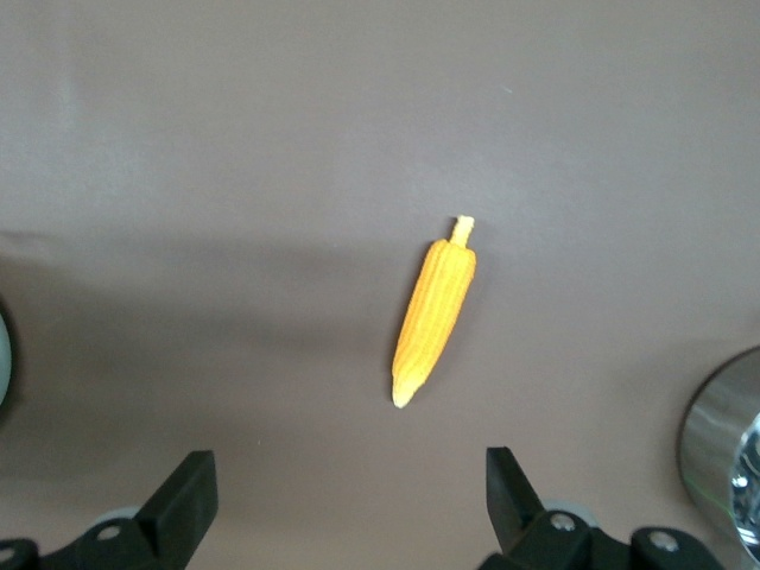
Q1. how big is the corn seen at x=436, y=311 lengthwise
A1. 21.0 cm

Q2. width of the corn seen at x=436, y=311?
A2. 5.1 cm

